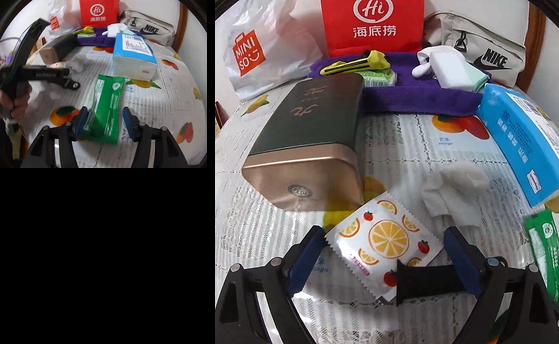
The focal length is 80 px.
> Tell me how far it is between the green packet @ (107, 108) and the blue tissue pack @ (133, 56).
~99mm
> What depth would a depth sensor at the camera report for the beige Nike pouch @ (150, 28)?
~300mm
> Can you measure the beige Nike pouch @ (150, 28) to the point at (60, 41)?
~448mm
> Work out which of the point at (55, 47) and the green packet @ (107, 108) is closer to the camera.
the green packet @ (107, 108)
> Identify the one closer to the camera: the point at (89, 80) or the blue tissue pack @ (133, 56).
the blue tissue pack @ (133, 56)
> Looking at this photo, would you say the point at (155, 45) is nearer to the camera than the point at (71, 72)?
nope
